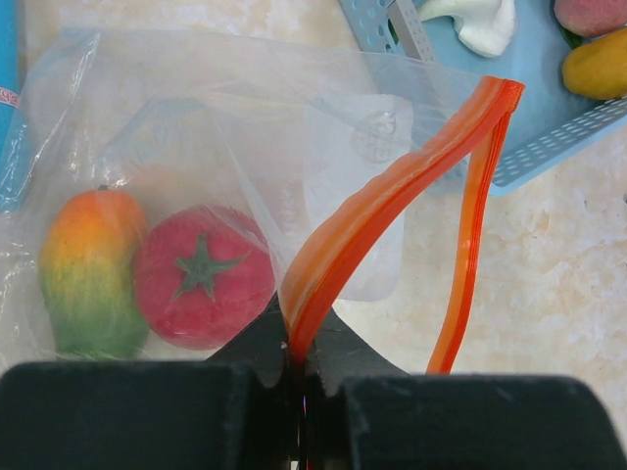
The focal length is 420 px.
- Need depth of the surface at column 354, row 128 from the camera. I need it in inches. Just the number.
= 13.1
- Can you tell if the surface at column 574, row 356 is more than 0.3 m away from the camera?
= yes
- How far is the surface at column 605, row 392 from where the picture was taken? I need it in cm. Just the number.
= 42.5
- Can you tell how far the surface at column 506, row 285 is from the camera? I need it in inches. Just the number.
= 15.4
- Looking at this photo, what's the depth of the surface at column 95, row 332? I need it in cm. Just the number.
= 24.8
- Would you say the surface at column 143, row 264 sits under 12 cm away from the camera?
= no
